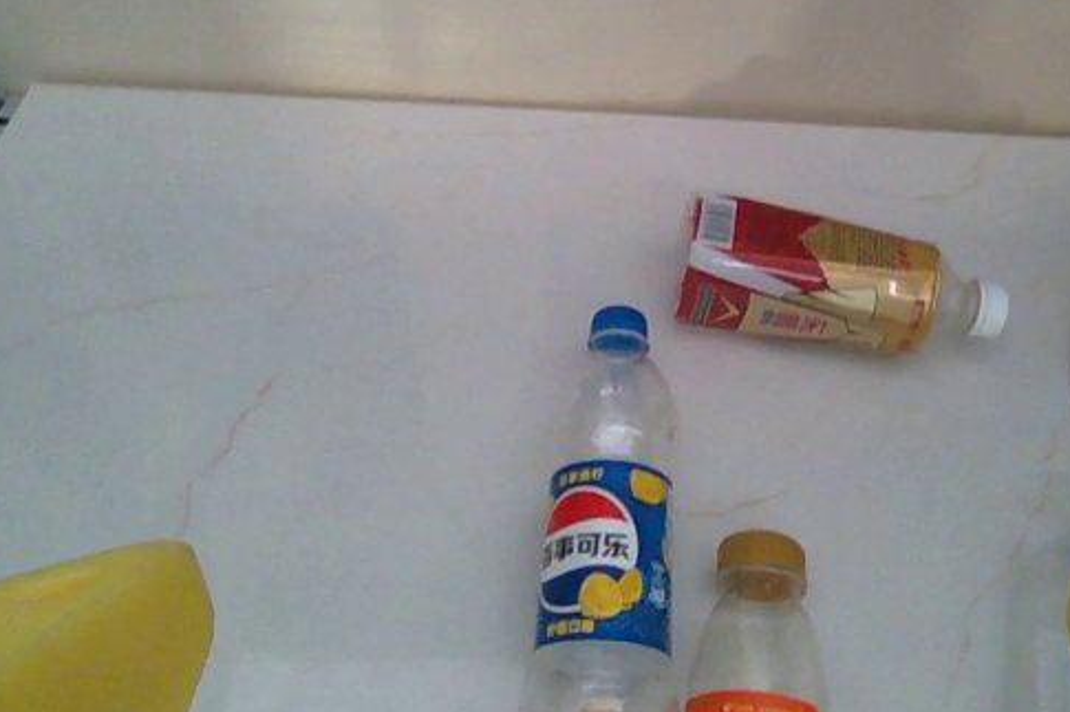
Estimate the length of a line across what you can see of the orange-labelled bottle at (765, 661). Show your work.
True span ≈ 5.0 cm
Opposite edges: (696, 661), (819, 661)
Span in the image = 819 - 696 = 123 px
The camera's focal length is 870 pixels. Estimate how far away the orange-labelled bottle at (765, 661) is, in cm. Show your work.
Distance = focal length × true span / span in the image = 870 × 5.0 / 123 = 35.4 cm
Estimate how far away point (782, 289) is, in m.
0.45
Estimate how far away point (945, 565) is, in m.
0.42
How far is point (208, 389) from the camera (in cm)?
44.5
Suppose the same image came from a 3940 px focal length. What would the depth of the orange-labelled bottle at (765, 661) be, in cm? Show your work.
Distance = focal length × true span / span in the image = 3940 × 5.0 / 123 = 160.2 cm
